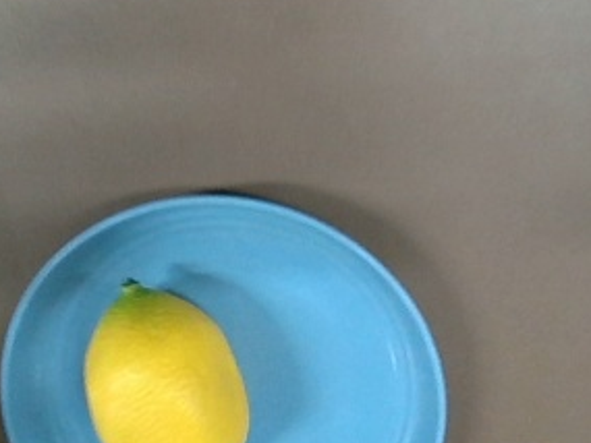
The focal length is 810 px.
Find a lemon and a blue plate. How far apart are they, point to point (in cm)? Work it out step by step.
Lemon: pixel (166, 400), depth ~ 31.1 cm
Blue plate: pixel (332, 344), depth ~ 36.0 cm
Difference in the image plane ~ 6.6 cm
Depth difference = 36.0 - 31.1 = 4.9 cm
Straight-line distance = sqrt(difference in the image plane**2 + depth difference**2) = sqrt(6.6**2 + 4.9**2) = 8.2 cm
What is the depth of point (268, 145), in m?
0.351
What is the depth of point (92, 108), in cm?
35.2
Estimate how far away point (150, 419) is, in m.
0.312
